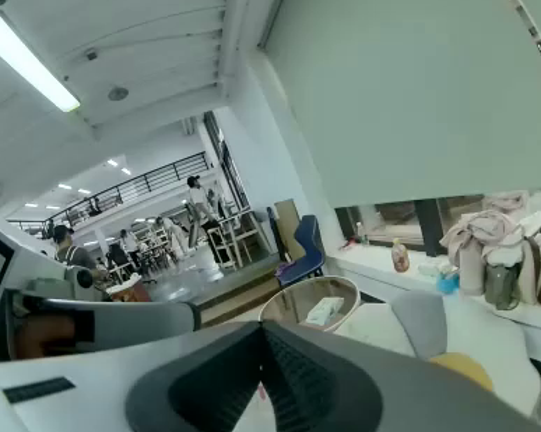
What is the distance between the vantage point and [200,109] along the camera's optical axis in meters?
2.857

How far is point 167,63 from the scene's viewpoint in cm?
193.0

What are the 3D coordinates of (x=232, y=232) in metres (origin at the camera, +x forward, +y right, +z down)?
(3.089, -0.559, 0.248)

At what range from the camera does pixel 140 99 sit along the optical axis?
232.0cm

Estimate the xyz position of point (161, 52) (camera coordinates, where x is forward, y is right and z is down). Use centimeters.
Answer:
(172.0, -111.3, -169.5)

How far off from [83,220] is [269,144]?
5.370 m

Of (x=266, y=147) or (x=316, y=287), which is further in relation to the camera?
(x=266, y=147)

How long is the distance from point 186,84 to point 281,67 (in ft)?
4.857

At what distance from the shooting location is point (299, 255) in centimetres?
267.2

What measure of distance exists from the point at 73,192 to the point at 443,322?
6.844 metres

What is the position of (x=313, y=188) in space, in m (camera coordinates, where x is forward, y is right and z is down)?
(1.986, 0.412, -0.267)

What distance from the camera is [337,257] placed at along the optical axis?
183.0cm

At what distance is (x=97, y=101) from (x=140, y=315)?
9.755 ft

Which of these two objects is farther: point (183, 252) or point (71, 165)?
point (183, 252)

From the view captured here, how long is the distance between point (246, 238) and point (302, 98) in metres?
2.177

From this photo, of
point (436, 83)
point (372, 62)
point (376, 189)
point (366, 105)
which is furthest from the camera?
point (376, 189)

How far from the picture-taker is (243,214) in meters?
3.159

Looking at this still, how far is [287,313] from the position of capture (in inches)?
57.68

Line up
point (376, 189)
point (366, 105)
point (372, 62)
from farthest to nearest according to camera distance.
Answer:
point (376, 189), point (366, 105), point (372, 62)

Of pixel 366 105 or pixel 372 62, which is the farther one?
pixel 366 105

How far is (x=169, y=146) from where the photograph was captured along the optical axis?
494.4 centimetres

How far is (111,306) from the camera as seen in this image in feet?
0.349

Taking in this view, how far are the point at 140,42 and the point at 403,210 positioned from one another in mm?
2877
